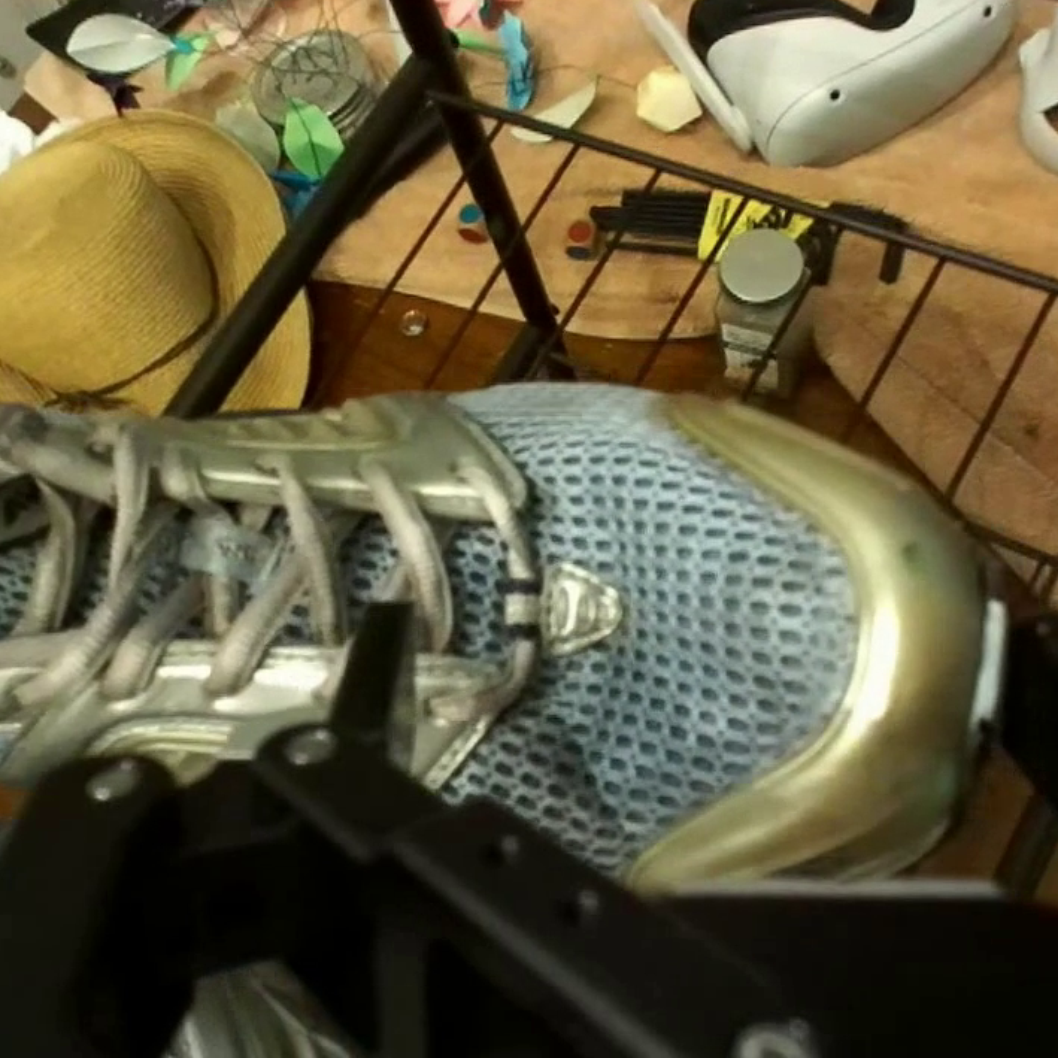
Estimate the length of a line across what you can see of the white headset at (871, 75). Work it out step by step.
Real span ≈ 17.2 cm
Edges: (687, 75), (981, 75)
Span in pixels = 981 - 687 = 294 px
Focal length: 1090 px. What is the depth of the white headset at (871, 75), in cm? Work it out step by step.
Distance from the camera = focal length × real span / span in pixels = 1090 × 17.2 / 294 = 63.8 cm
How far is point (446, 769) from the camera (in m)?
0.169
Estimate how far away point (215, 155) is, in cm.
74.9
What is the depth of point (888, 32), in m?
0.603
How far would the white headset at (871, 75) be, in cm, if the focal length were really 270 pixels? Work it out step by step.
Distance from the camera = focal length × real span / span in pixels = 270 × 17.2 / 294 = 15.8 cm
